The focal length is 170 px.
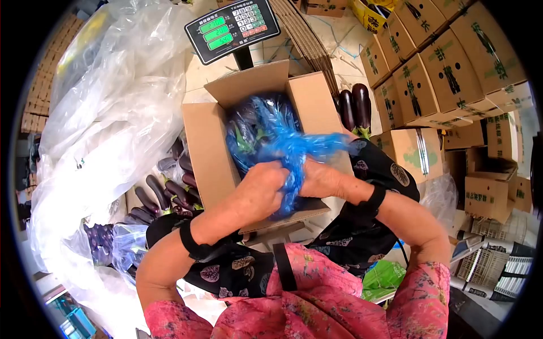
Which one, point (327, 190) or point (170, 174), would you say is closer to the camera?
point (327, 190)

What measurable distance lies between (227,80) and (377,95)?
67.2 centimetres

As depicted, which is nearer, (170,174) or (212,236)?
(212,236)

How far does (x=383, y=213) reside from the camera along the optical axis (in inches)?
9.04

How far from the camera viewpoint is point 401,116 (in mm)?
503

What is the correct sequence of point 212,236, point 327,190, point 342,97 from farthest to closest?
point 342,97, point 327,190, point 212,236

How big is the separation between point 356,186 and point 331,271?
24.9cm

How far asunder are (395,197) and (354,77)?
0.686m

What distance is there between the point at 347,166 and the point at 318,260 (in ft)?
0.764

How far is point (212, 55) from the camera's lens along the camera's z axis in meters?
0.366

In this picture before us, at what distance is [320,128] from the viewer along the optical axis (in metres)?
0.366

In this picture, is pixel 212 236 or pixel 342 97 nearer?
pixel 212 236

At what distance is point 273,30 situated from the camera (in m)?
0.359

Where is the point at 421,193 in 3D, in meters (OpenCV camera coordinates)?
(0.732, 0.092, 0.666)

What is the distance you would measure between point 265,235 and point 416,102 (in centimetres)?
75.5

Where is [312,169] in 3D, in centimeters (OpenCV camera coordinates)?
(5.0, -0.9, 26.4)

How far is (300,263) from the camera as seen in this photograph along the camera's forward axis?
1.235 feet

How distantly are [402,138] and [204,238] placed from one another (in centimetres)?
65.0

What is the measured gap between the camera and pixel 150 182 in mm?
663

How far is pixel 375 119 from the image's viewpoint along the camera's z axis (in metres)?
0.693

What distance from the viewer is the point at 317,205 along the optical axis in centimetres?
35.2

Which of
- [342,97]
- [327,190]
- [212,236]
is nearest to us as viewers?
[212,236]

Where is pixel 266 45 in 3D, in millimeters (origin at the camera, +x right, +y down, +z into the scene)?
(-61, -607, 650)
